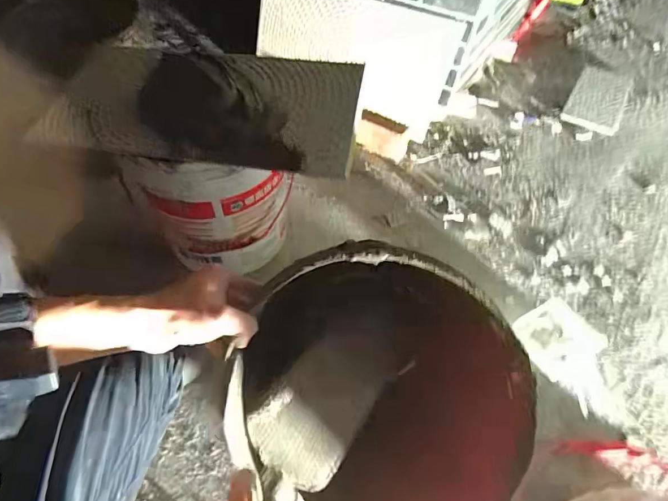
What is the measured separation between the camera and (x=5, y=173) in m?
0.557

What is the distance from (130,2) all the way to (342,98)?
70.3 centimetres

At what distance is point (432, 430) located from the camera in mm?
448

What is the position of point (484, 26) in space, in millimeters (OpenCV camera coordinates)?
(351, -541, 1054)

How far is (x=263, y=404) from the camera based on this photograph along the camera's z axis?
1.313 ft

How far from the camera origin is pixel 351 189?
105.9 cm

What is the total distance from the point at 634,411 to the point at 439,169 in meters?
0.642

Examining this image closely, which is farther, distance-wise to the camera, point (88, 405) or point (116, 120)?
point (116, 120)

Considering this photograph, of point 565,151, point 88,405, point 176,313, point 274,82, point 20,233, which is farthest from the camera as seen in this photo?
point 565,151

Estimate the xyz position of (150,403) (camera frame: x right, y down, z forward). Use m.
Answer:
(-0.249, 0.206, 0.534)

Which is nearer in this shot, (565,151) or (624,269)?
(624,269)

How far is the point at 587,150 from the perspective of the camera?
118.9 centimetres

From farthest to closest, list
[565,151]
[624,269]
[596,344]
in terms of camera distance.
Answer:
[565,151]
[624,269]
[596,344]

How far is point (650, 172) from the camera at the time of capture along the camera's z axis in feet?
3.718

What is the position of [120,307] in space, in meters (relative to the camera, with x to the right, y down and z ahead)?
(-0.193, 0.051, 0.351)

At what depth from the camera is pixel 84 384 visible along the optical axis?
46.9 cm

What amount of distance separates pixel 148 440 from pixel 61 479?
115mm

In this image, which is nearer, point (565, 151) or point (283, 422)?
point (283, 422)

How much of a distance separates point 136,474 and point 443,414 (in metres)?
0.374

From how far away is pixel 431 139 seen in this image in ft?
3.930

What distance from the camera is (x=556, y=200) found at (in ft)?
3.536

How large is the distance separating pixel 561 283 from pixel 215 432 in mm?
751

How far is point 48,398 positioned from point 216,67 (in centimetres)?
53.6
